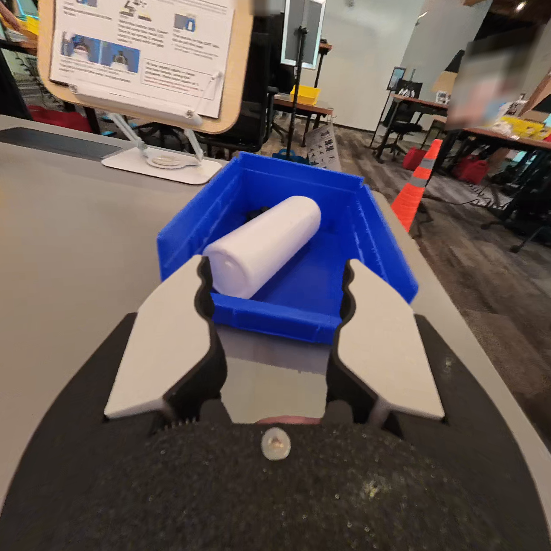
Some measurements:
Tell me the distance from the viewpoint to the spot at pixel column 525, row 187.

2443 millimeters

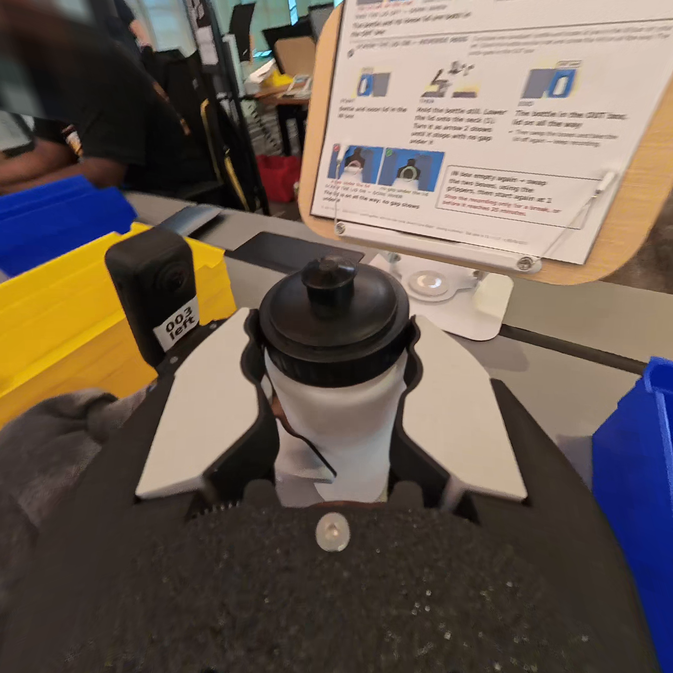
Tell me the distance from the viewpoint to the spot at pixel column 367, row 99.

298 millimeters

